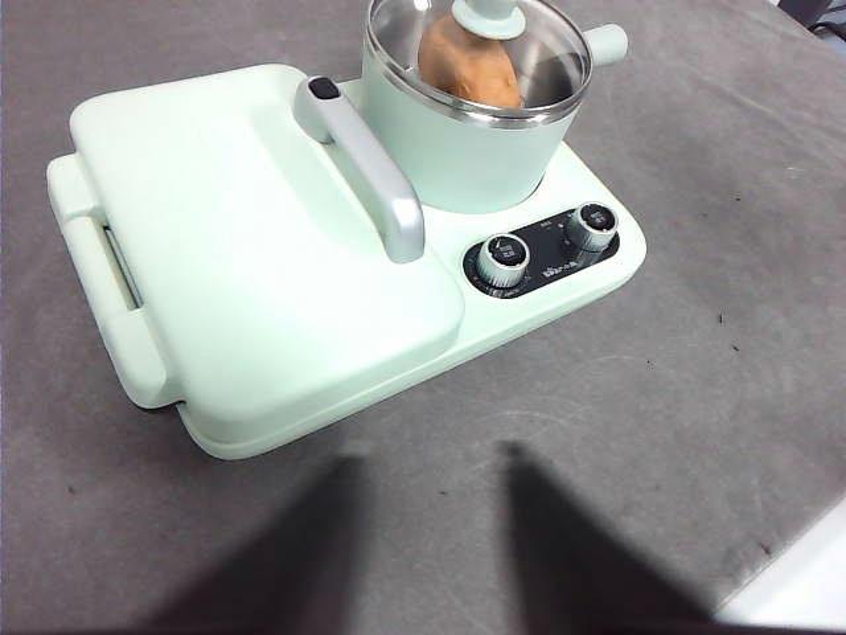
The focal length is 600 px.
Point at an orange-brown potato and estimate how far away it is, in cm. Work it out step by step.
Location: (465, 65)
Edge pixels: (423, 39), (518, 93)
Size in pixels = sqrt((518 - 423)^2 + (93 - 39)^2) = 109 px
Real size: about 7.8 cm
Distance = focal length * real size / size in pixels = 600 * 7.8 / 109 = 42.9 cm
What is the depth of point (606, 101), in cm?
65.0
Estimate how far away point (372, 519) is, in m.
0.37
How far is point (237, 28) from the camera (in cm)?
59.7
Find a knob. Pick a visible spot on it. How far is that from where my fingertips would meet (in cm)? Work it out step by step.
Where the fingertips would meet: at (437, 462), depth: about 12.3 cm
Knob: at (504, 254), depth: about 40.3 cm
Forward = object depth - fingertip depth = 40.3 - 12.3 = 28.0 cm
Right of the fingertips: about 4.7 cm
Down from the fingertips: about -7.2 cm
Distance = sqrt(forward^2 + right^2 + down^2) = sqrt(28.0^2 + 4.7^2 + (-7.2)^2) = 29.3 cm
